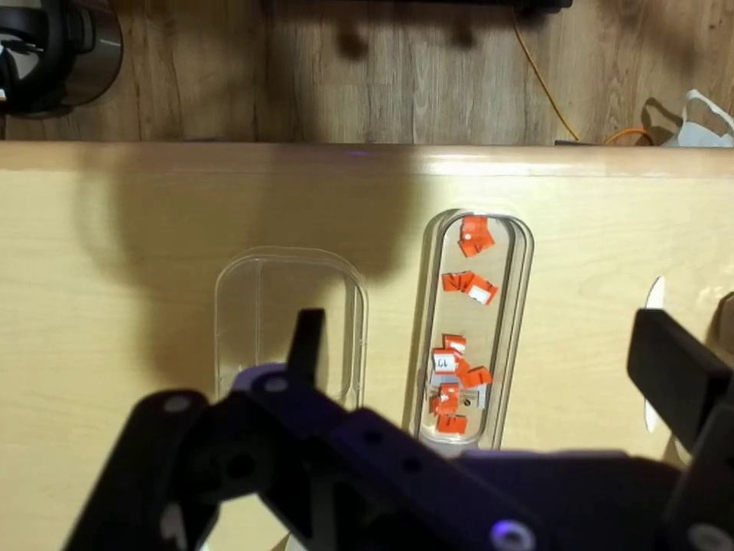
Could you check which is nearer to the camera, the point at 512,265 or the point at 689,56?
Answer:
the point at 512,265
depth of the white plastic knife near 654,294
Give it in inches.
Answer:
approx. 21.1 in
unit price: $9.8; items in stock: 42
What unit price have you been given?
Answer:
The unit price is $9.8.
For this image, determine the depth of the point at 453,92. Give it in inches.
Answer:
approx. 48.4 in
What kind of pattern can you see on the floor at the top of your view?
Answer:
The floor has a wood-grain pattern in brown planks.
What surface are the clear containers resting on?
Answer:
A light wooden tabletop
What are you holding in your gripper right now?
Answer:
Nothing that I can see
